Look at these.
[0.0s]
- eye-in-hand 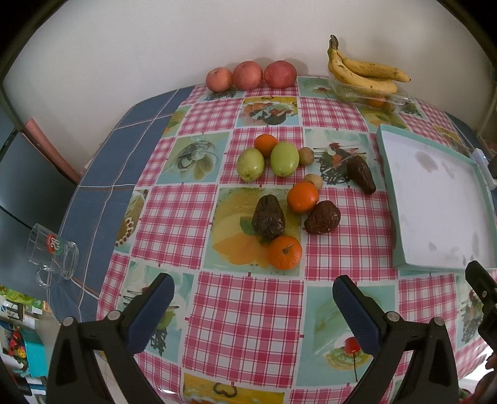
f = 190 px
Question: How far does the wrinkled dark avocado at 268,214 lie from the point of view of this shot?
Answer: 21.0 cm

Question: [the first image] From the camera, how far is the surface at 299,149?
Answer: 28.6 cm

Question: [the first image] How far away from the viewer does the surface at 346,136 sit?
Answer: 28.0 cm

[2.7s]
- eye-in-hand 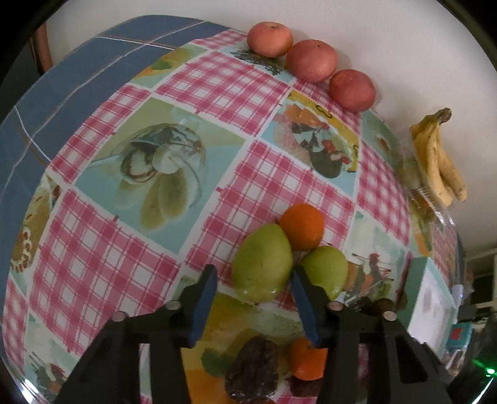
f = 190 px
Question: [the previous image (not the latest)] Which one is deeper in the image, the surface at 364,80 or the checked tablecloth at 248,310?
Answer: the surface at 364,80

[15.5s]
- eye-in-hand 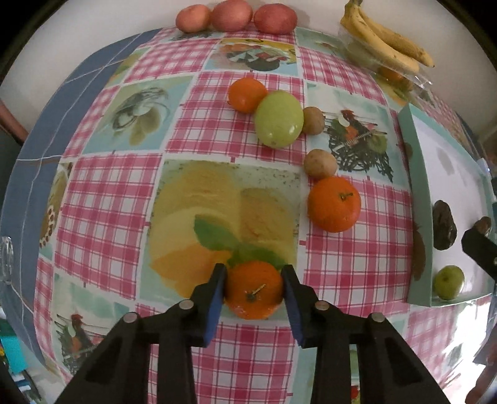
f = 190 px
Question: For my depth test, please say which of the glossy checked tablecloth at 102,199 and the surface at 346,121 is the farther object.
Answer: the surface at 346,121

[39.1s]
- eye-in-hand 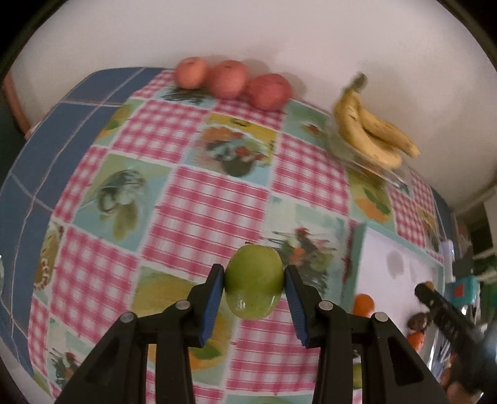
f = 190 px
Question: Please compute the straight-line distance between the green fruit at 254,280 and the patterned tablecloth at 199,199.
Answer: 14.9 cm

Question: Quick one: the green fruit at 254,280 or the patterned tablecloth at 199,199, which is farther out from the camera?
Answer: the patterned tablecloth

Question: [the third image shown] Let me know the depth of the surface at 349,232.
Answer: 14.1 cm

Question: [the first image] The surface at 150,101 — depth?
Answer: 49.6 cm

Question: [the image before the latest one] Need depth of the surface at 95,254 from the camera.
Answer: 12.5 cm

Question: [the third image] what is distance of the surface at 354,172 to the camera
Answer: 15.4 cm

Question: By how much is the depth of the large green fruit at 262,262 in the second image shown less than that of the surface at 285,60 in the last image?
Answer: 17.2 cm

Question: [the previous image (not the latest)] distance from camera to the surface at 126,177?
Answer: 14.3 cm

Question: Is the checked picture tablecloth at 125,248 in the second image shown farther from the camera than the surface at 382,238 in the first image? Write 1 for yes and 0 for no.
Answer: 0

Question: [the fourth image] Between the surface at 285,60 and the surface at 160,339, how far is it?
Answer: 44.1 cm

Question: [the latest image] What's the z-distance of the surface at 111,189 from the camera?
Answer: 20.0 cm

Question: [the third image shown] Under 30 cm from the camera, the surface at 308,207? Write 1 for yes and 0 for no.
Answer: 1

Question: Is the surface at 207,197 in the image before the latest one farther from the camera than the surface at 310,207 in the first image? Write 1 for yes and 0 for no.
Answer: 0

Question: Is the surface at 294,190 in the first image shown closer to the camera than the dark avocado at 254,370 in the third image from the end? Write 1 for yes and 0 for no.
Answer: 0

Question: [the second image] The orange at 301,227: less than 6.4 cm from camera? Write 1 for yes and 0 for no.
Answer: 0

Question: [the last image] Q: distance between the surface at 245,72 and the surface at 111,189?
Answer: 28.7 cm

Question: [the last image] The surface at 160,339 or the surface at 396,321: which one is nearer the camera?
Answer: the surface at 160,339

